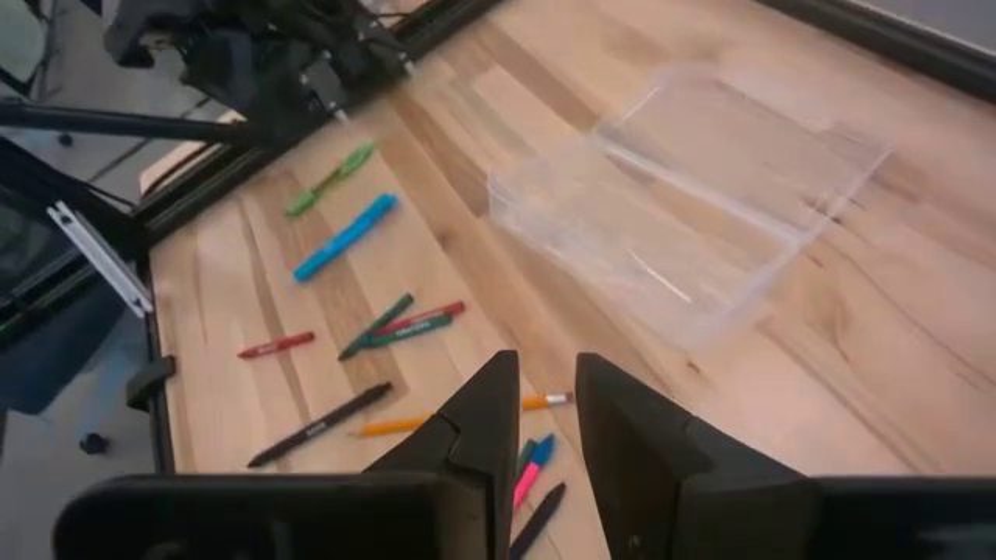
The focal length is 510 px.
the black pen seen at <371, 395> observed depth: 42.5 centimetres
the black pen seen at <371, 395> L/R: Left
